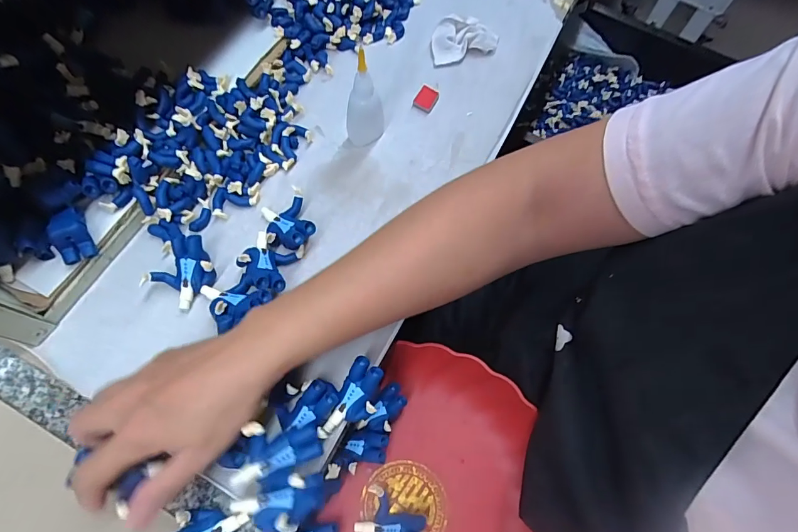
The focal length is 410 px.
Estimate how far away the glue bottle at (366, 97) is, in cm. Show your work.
Edges: (362, 47), (362, 146)
Actual span: about 8.3 cm
Apparent span = 146 - 47 = 99 px
Distance = focal length * actual span / apparent span = 410 * 8.3 / 99 = 34.4 cm
